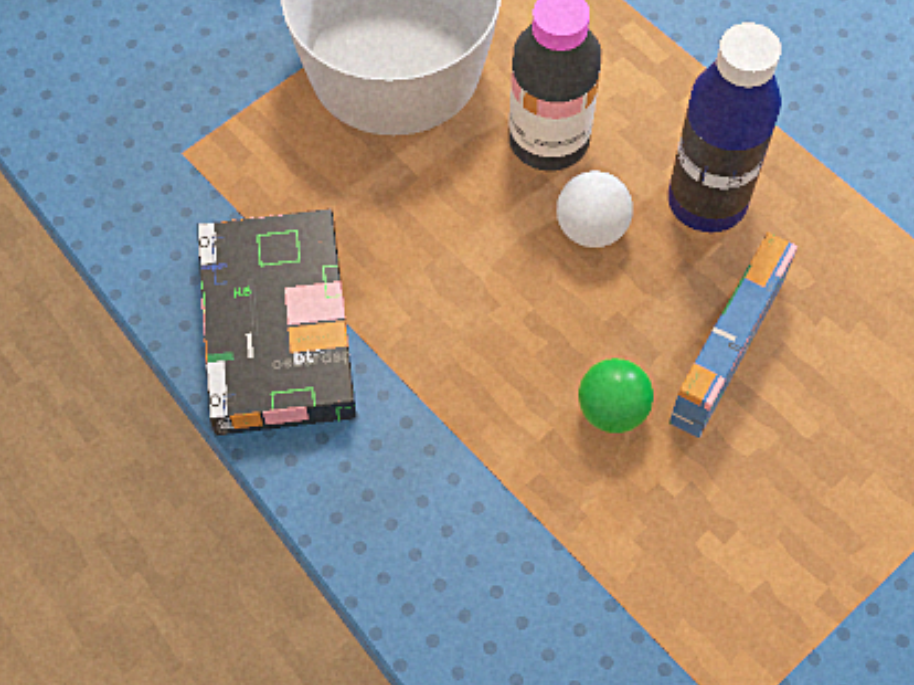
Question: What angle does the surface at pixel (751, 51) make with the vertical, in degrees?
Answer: 90

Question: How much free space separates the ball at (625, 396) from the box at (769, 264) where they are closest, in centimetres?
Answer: 1.1

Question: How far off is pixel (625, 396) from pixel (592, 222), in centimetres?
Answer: 10.8

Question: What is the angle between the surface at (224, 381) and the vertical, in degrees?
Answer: 90

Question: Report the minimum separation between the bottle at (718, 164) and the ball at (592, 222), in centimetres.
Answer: 2.7

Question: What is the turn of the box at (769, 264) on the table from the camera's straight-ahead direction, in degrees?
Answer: 30

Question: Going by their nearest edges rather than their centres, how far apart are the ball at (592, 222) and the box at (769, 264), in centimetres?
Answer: 7.1

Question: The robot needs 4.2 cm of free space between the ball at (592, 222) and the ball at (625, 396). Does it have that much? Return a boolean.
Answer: true

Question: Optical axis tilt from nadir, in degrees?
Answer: 26

